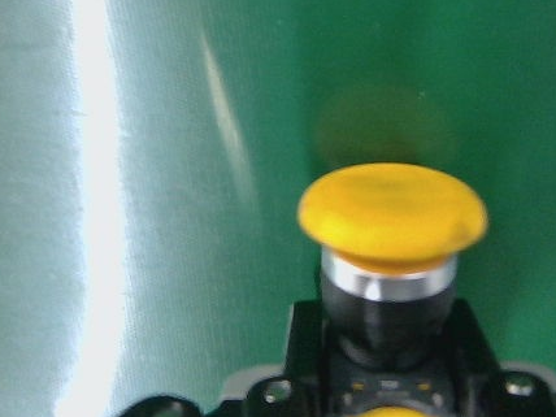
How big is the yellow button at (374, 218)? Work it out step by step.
True size ≈ 4.0 cm
Endpoints: (299, 218), (486, 218)
Size in the image = 486 - 299 = 187 px
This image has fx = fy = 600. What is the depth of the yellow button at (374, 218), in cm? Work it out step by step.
Distance from the camera = focal length × true size / size in the image = 600 × 4.0 / 187 = 12.8 cm
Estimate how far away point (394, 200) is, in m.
0.13
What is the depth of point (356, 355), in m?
0.13
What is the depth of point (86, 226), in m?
0.15
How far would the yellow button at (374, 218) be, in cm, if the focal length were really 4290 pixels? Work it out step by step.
Distance from the camera = focal length × true size / size in the image = 4290 × 4.0 / 187 = 91.8 cm
